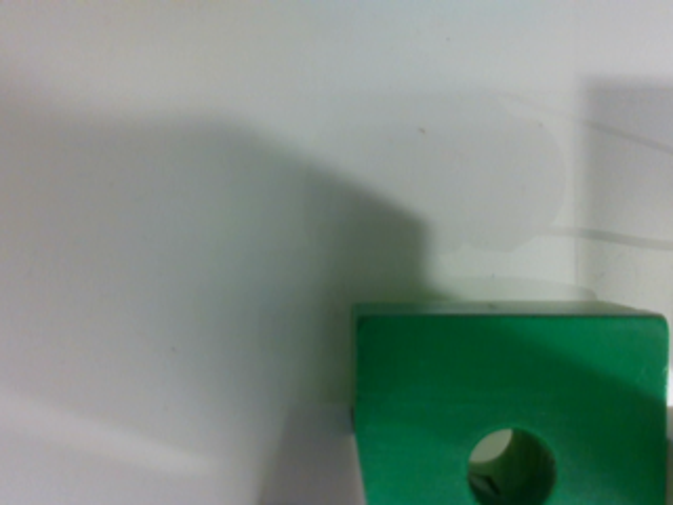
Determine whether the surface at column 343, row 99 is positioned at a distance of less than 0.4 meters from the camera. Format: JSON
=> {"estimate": true}
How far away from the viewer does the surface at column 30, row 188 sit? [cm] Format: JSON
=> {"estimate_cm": 17.4}
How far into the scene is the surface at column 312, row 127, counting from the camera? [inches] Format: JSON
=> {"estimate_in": 6.9}
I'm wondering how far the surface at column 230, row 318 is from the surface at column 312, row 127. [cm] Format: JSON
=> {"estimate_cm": 5.7}
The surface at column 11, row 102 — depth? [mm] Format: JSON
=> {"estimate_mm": 173}
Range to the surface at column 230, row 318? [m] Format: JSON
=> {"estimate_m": 0.176}
